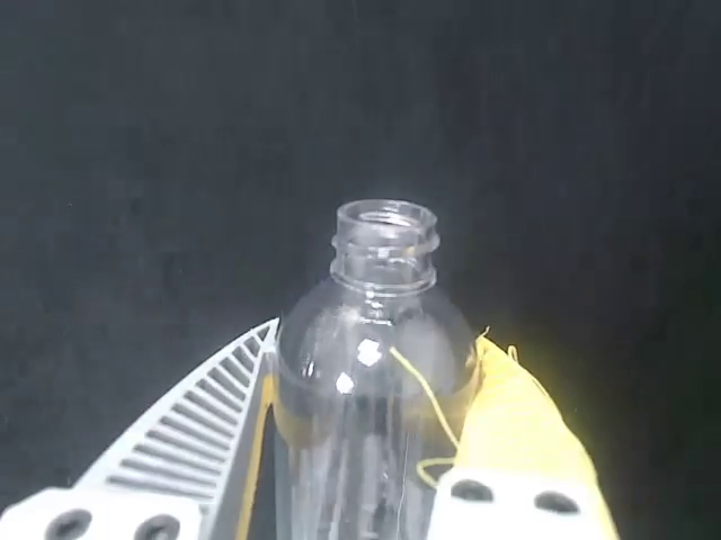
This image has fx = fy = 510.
estimated depth of the spot at pixel <649, 70> (cm) ... 16.4
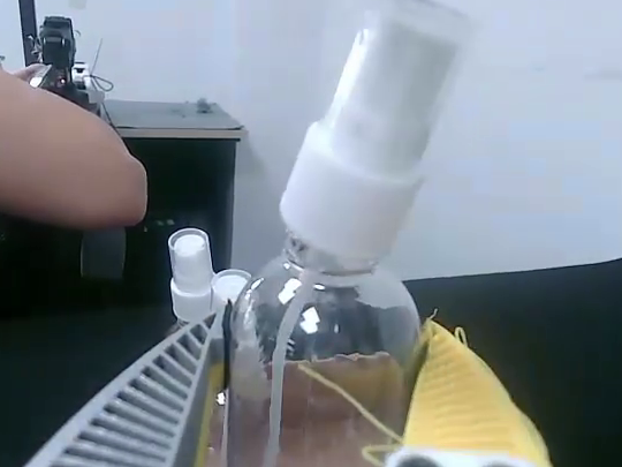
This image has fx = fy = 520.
estimated depth of the spot at pixel <402, 149> (cm) ... 9.2
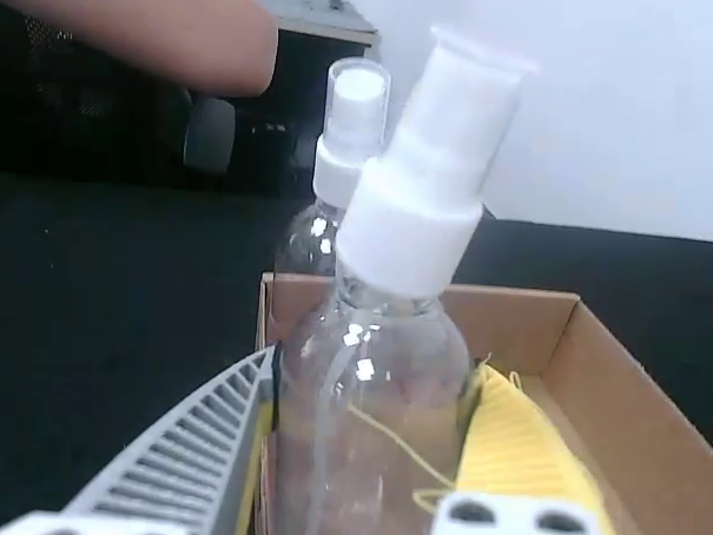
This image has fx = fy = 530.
estimated depth of the spot at pixel <580, 279> (cm) ... 42.1
